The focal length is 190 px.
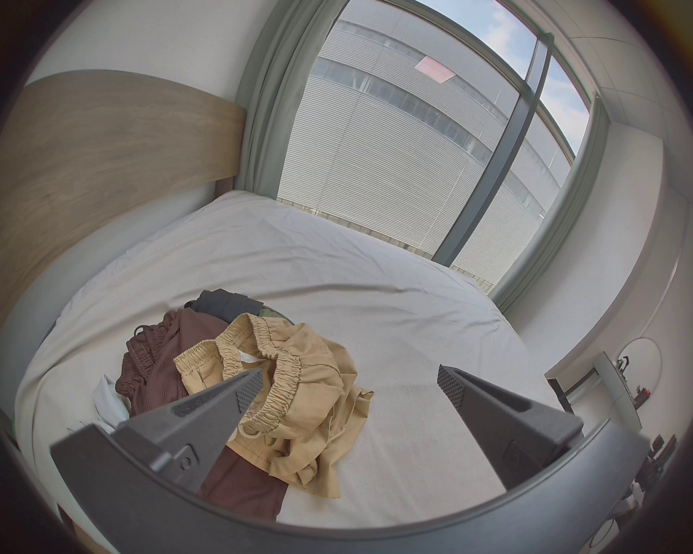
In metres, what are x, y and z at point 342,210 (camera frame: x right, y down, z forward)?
(-0.017, -0.448, 1.225)

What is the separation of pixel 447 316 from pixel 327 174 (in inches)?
41.05

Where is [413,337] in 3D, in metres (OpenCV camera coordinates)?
(0.213, 0.189, 0.550)

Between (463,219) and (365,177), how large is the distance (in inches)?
32.29

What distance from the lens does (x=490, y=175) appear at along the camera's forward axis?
1047mm

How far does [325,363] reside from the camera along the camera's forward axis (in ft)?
0.76

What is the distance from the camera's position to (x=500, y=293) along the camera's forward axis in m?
1.45

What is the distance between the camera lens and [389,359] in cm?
44.9

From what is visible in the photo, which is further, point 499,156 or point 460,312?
point 499,156

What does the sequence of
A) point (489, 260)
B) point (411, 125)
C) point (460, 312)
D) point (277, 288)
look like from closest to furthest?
point (277, 288)
point (460, 312)
point (411, 125)
point (489, 260)

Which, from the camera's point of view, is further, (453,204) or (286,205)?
(453,204)

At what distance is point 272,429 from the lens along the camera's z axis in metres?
0.16

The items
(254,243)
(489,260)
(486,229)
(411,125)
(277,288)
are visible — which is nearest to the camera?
(277,288)

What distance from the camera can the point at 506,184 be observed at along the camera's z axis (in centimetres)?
104.4

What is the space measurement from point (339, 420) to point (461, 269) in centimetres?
156.7

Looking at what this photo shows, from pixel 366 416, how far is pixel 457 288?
103.9 cm

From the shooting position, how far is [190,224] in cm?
53.9

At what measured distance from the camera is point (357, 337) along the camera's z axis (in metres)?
0.47

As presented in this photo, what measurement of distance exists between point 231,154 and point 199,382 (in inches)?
41.84

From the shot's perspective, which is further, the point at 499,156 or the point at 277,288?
the point at 499,156

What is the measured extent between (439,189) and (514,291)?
49.73 inches

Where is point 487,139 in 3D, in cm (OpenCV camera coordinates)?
(103.4, -100.0, 95.8)

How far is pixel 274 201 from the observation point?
1.03 m
